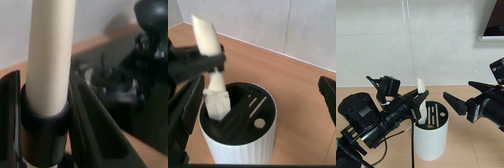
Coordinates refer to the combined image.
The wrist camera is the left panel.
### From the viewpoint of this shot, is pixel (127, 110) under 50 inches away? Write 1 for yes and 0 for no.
1

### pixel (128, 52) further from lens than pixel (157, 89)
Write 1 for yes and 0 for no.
1

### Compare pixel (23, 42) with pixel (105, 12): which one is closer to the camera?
Pixel (23, 42).

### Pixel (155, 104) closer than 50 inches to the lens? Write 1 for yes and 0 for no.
1

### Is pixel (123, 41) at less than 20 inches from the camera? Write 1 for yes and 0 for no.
0

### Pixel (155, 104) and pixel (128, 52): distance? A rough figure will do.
Approximately 12 inches.

